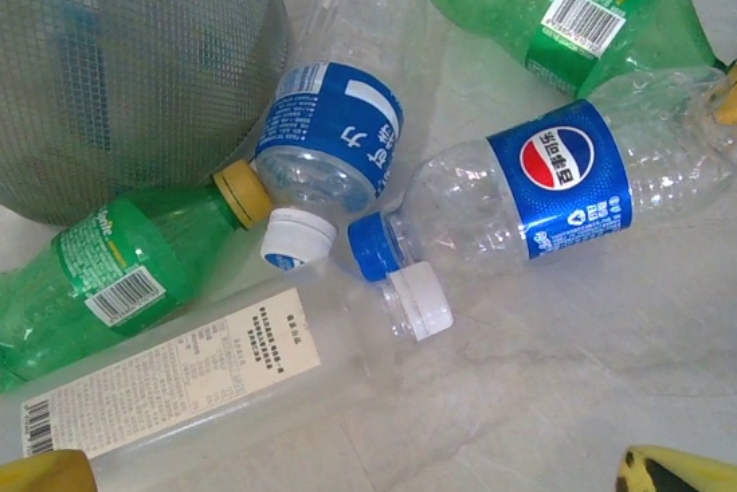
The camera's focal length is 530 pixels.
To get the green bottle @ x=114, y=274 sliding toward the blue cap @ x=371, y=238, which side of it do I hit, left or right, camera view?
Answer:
Left.
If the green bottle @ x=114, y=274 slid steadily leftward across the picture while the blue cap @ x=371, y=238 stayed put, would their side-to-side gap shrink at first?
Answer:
No.
